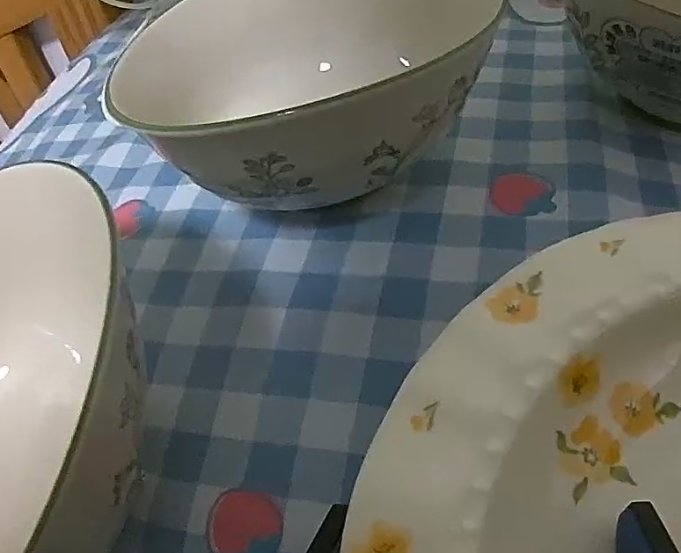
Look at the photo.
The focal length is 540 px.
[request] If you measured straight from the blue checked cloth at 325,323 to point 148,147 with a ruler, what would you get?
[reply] About 14.8 cm.
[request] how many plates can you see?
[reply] just one
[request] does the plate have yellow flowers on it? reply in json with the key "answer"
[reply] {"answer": "yes"}
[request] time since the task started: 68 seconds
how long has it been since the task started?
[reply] 68 seconds
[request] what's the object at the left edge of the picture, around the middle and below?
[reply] it's a white bowl with a green rim.
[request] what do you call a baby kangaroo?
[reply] a joey
